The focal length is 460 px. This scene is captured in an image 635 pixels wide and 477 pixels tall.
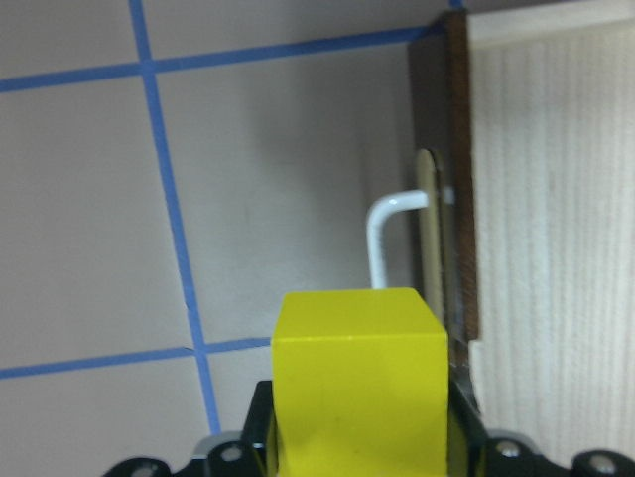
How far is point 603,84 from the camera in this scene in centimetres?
24.9

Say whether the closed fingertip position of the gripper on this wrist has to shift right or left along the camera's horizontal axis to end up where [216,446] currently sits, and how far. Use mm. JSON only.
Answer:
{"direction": "left", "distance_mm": 37}

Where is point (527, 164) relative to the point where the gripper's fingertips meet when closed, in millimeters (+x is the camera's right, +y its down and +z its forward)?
(104, -100, 97)

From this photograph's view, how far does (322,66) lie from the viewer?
0.359m

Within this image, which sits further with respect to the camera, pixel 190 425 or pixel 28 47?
pixel 190 425

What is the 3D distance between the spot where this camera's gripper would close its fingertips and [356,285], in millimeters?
244

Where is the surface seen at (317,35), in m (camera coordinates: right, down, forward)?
(-0.002, -0.158, 0.354)

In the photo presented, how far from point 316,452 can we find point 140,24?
13.26 inches

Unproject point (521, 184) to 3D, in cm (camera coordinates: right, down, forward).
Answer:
(11.4, -3.2, 26.0)

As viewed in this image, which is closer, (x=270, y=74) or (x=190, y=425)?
(x=270, y=74)

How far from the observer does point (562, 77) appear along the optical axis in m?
0.248

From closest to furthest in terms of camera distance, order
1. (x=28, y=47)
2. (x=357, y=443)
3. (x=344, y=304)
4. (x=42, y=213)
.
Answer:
(x=357, y=443) < (x=344, y=304) < (x=28, y=47) < (x=42, y=213)

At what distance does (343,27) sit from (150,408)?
36.8 cm

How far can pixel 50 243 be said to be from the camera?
381mm

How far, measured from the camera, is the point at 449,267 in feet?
0.710

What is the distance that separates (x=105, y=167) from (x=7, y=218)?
93mm

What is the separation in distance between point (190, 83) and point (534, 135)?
0.251 meters

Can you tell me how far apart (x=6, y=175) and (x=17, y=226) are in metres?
0.041

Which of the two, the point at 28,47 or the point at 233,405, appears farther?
the point at 233,405

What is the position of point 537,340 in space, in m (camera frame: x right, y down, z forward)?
(0.134, 0.062, 0.284)

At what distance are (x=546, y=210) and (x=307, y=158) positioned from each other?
186 millimetres

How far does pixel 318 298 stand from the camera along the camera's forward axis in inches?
6.40

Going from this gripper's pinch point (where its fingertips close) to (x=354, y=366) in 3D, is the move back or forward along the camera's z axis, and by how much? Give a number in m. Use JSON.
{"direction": "back", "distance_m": 0.032}

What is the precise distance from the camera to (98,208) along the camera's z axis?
1.234 ft

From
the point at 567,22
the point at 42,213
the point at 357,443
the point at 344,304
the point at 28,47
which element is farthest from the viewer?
the point at 42,213

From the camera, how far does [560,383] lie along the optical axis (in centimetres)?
29.1

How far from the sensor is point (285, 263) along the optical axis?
0.395m
